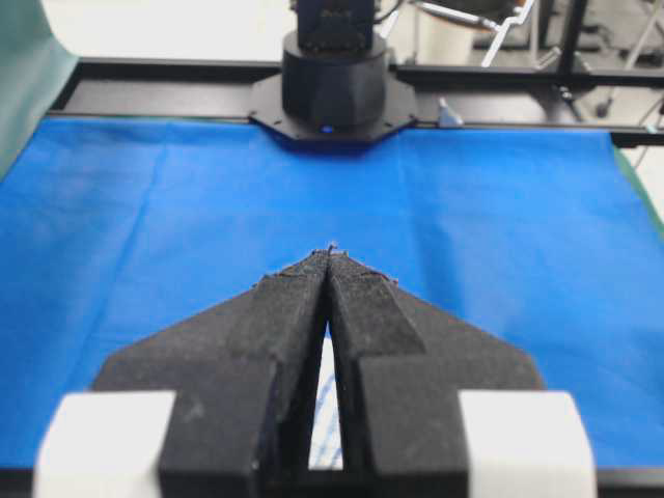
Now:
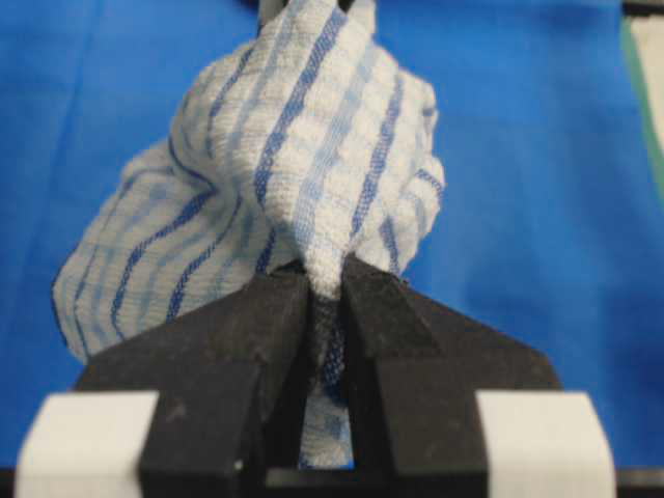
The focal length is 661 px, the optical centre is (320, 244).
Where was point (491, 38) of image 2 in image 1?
[500, 163]
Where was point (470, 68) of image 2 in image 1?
[484, 182]
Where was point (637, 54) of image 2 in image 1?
[632, 168]
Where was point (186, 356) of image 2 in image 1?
on the gripper
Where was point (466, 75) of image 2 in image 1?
[481, 187]
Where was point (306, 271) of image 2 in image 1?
moved
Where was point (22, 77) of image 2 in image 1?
[99, 199]
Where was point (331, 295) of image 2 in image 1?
moved
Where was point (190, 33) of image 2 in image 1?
[241, 168]
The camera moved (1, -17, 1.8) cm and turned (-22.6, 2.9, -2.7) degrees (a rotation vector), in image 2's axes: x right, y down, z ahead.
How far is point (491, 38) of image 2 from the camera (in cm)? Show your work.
Match in image 1: (500, 163)
Lens distortion: small
Corrected for the turn = (500, 163) rotated by (22.6, -2.9, 2.7) degrees = (497, -118)
Parallax in y = -118 - 38 = -156 px
Pixels from centre = -118 - 244 = -362 px
Depth = (focal length * move down - pixels from centre * move ahead) / parallax = (661 * (-17) - (-362) * 1.8) / (-156) = (-11237 - (-651.6)) / (-156) = -10585.4 / (-156) = 67.9 cm
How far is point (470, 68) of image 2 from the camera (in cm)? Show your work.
Match in image 1: (484, 182)
Lens distortion: small
Corrected for the turn = (484, 182) rotated by (22.6, -2.9, 2.7) degrees = (476, -96)
Parallax in y = -96 - 68 = -164 px
Pixels from centre = -96 - 244 = -340 px
Depth = (focal length * move down - pixels from centre * move ahead) / parallax = (661 * (-17) - (-340) * 1.8) / (-164) = (-11237 - (-612)) / (-164) = -10625 / (-164) = 64.8 cm
